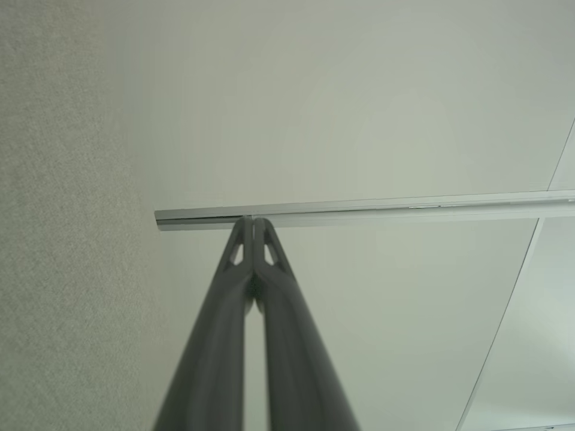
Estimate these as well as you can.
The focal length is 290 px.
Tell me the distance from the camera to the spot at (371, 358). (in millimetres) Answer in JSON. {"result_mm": 856}
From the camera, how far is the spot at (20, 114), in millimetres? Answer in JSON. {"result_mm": 167}
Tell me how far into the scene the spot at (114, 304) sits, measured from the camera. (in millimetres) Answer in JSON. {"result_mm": 269}
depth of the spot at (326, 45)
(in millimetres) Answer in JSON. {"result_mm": 529}
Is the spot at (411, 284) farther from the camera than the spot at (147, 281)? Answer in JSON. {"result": true}
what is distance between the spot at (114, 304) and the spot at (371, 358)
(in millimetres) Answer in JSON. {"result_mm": 779}
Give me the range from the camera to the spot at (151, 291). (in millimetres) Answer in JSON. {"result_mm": 374}
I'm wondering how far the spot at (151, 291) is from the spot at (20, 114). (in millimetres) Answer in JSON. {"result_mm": 266}
